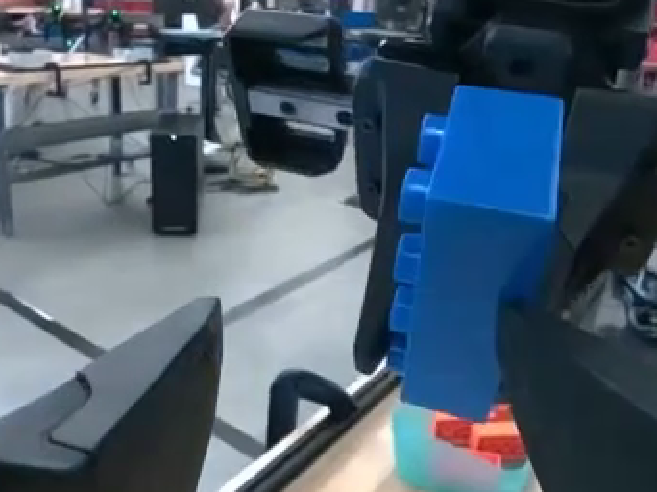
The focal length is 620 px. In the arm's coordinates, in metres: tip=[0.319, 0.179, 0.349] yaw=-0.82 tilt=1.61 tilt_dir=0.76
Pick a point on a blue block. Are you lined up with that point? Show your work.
Blue block: pixel (479, 256)
Where the gripper would land if lowered vertically: (375, 331)
Error right in the image: about 0.016 m
Error up in the image: about -0.004 m
Image right, in the arm's axes = (cos(yaw), sin(yaw)) = (cos(-0.82), sin(-0.82)) = (0.682, -0.731)
Image up, in the arm's axes = (-sin(yaw), cos(yaw)) = (0.731, 0.682)
Move = error right * image right + error up * image up = 0.016 * (0.682, -0.731) + (-0.004) * (0.731, 0.682) = (0.008, -0.014) m
New position = tip + move = (0.319, 0.179) + (0.008, -0.014) = (0.327, 0.165) m
Distance to move = sqrt(0.008^2 + (-0.014)^2) = 0.016 m
Lined up (within 0.02 m)? 0.016 < 0.02, so yes
